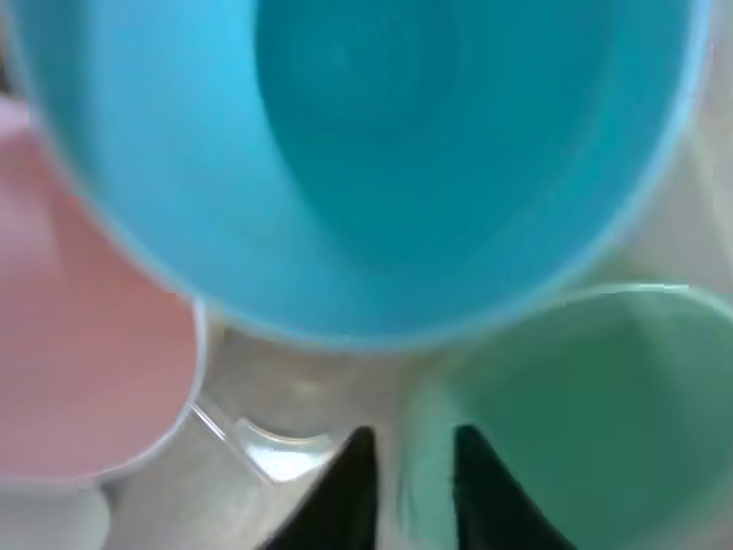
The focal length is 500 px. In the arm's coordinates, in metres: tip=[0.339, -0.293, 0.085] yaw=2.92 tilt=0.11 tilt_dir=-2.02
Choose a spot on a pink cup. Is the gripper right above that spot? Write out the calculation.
Pink cup: pixel (37, 336)
Spot straight below the gripper: (414, 281)
Gap right in the picture ≈ -0.074 m
Gap up in the picture ≈ 0.020 m, ignoring height (the point only appears below the landing spot because of the viewpoint)
Picture right, in the arm's axes = (cos(yaw), sin(yaw)) = (cos(2.92), sin(2.92)) = (-0.976, 0.220)
Picture up, in the arm's axes = (-sin(yaw), cos(yaw)) = (-0.220, -0.976)
Move = gap right × picture right + gap up × picture up = -0.074 × (-0.976, 0.220) + 0.020 × (-0.220, -0.976) = (0.068, -0.036) m
Goal = tip + move = (0.339, -0.293) + (0.068, -0.036) = (0.407, -0.329) m
Distance to move = √(0.068² + (-0.036)²) = 0.077 m
Lined up (within 0.02 m)? 0.077 ≥ 0.02, so no
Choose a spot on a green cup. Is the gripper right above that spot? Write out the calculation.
Green cup: pixel (620, 413)
Spot straight below the gripper: (414, 281)
Gap right in the picture ≈ 0.081 m
Gap up in the picture ≈ -0.053 m
Picture right, in the arm's axes = (cos(yaw), sin(yaw)) = (cos(2.92), sin(2.92)) = (-0.976, 0.220)
Picture up, in the arm's axes = (-sin(yaw), cos(yaw)) = (-0.220, -0.976)
Move = gap right × picture right + gap up × picture up = 0.081 × (-0.976, 0.220) + (-0.053) × (-0.220, -0.976) = (-0.067, 0.070) m
Goal = tip + move = (0.339, -0.293) + (-0.067, 0.070) = (0.272, -0.223) m
Distance to move = √((-0.067)² + 0.070²) = 0.097 m
Lined up (within 0.02 m)? 0.097 ≥ 0.02, so no
